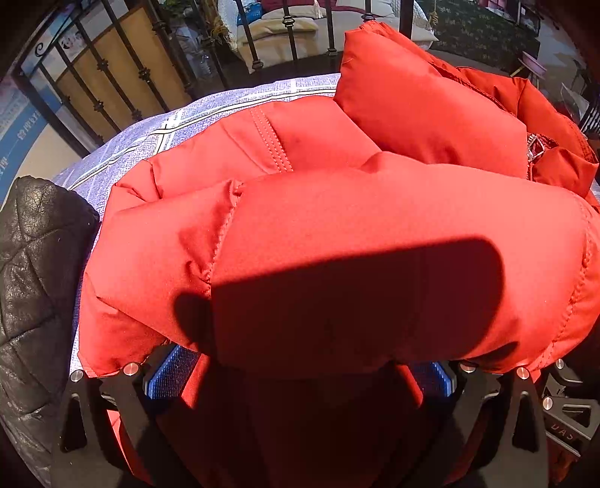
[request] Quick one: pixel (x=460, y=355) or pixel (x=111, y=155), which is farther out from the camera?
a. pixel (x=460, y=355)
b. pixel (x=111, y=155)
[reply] b
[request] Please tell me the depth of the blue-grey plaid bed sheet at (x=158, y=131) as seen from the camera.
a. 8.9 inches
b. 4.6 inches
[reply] a
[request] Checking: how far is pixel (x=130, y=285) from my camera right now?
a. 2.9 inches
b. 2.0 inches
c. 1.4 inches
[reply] a
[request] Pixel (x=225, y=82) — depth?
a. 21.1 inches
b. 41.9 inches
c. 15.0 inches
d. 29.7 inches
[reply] a
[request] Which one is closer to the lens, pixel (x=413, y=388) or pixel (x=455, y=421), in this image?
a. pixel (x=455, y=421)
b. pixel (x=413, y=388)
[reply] a
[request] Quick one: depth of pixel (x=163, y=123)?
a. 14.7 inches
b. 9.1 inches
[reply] b
